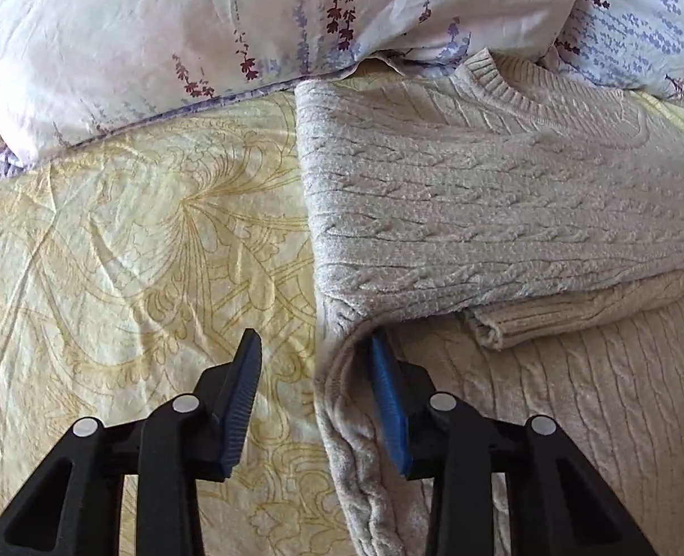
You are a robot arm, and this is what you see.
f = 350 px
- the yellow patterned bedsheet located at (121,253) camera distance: 156 mm
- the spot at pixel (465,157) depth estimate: 168 mm
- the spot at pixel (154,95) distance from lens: 174 mm
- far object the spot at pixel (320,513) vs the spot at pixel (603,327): the spot at pixel (603,327)
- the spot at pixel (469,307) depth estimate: 130 mm
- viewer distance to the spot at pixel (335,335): 117 mm
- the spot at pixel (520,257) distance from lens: 134 mm
